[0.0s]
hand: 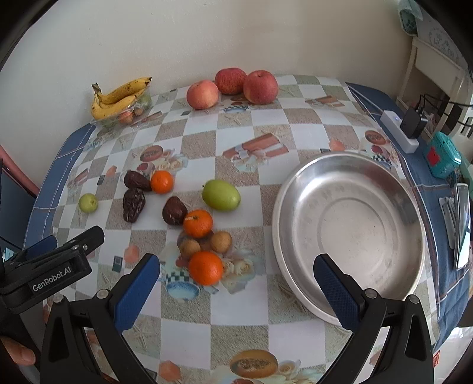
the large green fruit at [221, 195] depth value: 20.9 centimeters
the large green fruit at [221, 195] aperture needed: 4.9 centimeters
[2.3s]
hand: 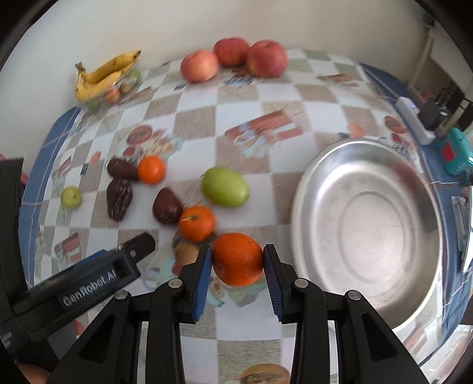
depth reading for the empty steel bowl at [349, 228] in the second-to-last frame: 20.1 centimeters
